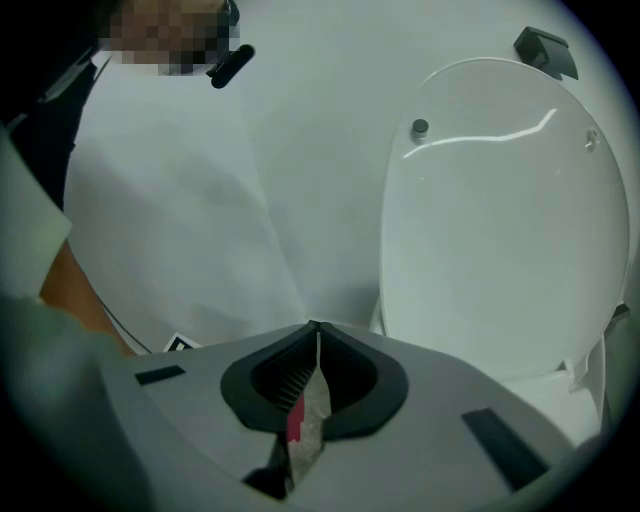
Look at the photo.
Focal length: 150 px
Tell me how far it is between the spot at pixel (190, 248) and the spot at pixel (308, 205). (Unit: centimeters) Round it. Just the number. 43
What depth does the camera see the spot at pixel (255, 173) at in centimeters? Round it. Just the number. 57
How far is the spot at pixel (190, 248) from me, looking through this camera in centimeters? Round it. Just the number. 38
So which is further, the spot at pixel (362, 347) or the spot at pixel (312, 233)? spot at pixel (312, 233)
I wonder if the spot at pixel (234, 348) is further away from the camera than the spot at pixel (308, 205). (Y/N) N
